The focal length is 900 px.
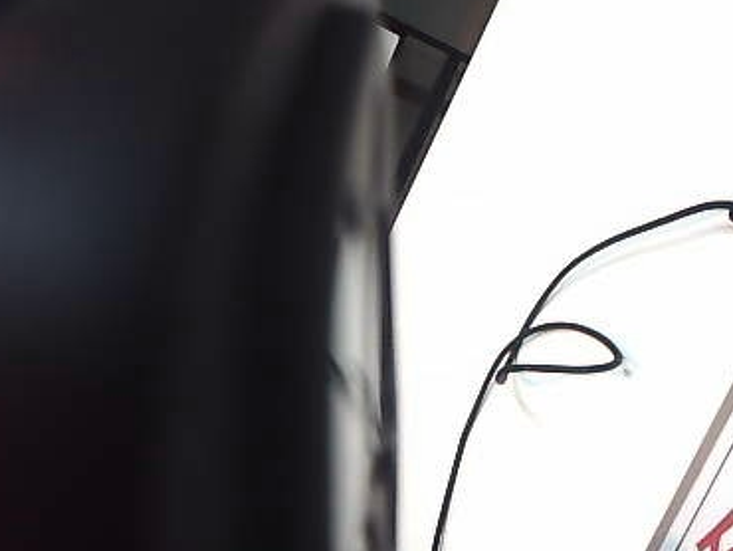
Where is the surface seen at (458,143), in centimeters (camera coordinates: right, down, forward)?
(7.6, -10.9, 73.7)

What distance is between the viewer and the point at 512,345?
0.495 meters

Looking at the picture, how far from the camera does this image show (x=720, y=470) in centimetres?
27.5

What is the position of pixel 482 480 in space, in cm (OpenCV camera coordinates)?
(6.1, 10.7, 47.0)

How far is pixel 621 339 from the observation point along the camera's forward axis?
1.295 ft

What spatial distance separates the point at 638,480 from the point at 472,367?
0.199m

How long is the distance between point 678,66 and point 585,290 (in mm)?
121

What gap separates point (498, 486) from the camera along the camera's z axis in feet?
1.482

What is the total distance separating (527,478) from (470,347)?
0.134 meters

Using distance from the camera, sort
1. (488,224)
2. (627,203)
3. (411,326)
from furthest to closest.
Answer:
(411,326), (488,224), (627,203)

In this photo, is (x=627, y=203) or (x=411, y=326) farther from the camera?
(x=411, y=326)

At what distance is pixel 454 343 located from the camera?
1.897 ft

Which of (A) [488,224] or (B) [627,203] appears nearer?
(B) [627,203]

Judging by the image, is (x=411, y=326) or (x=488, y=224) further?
(x=411, y=326)

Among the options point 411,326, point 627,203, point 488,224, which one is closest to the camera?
point 627,203

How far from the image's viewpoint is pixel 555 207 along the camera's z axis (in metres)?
0.509

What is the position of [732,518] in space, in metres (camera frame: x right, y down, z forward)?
(0.108, 0.072, 0.263)

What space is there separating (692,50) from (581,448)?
20.1cm

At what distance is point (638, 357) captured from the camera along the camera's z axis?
37.6cm

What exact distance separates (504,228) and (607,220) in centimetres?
13.1

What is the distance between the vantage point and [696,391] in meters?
0.332

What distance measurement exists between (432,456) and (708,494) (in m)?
0.280

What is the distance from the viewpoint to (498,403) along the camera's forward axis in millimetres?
486
